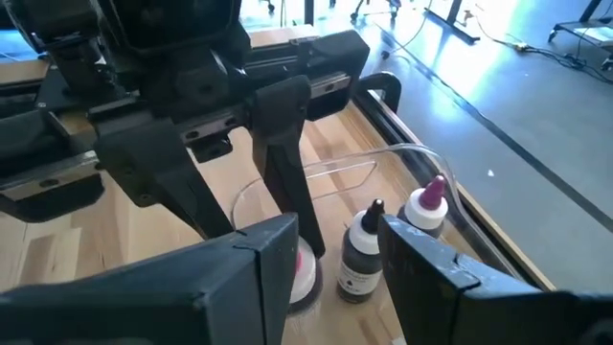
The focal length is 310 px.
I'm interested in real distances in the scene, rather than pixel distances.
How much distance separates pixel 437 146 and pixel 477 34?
1629 millimetres

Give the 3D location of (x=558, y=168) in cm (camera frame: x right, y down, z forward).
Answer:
(126.4, -2.7, 157.6)

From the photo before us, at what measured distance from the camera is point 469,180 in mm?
1500

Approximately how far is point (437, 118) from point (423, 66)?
0.64 m

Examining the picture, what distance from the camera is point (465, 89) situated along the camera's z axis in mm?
2069

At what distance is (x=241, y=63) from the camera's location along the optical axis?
152mm

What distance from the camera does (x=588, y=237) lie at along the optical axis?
130.0 cm

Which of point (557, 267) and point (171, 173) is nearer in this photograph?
point (171, 173)

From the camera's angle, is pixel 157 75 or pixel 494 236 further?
pixel 494 236

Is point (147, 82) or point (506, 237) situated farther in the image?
point (506, 237)

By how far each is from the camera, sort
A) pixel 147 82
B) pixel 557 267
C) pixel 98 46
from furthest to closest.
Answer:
pixel 557 267 → pixel 98 46 → pixel 147 82

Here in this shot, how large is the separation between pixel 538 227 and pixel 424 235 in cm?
157.3

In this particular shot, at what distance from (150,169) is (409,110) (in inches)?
75.56

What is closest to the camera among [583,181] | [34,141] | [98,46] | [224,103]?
[34,141]

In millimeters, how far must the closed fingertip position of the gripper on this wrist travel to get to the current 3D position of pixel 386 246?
19

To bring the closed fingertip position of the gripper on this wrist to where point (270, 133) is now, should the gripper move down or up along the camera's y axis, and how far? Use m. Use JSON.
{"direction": "up", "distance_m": 0.037}

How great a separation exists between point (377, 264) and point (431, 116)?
180.8 centimetres

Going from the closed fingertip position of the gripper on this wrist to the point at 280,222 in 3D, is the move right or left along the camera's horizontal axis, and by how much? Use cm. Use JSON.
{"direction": "left", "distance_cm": 2.0}

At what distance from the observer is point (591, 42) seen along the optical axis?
2.33 meters

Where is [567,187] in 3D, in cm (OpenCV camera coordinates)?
(123.7, 6.7, 149.0)

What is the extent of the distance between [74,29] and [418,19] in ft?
10.12

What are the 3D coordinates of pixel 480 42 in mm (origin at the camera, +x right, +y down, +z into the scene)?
(1402, -1096, 2573)

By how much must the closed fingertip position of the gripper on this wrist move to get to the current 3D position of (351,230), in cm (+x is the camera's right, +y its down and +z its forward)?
(1.6, 2.1, 10.7)

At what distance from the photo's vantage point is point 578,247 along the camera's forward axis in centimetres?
126.3

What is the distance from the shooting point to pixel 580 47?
7.952 ft

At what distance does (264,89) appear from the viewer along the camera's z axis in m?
0.14

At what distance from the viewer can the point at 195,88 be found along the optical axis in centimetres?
13.5
